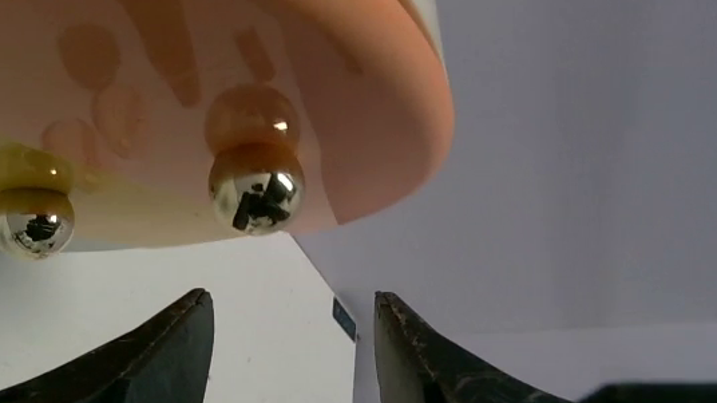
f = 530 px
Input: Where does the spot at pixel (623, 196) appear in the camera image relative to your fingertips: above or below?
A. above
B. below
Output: A
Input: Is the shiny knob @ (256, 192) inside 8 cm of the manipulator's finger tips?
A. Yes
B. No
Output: A
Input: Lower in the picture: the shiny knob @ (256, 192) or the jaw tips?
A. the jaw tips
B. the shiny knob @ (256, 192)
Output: A
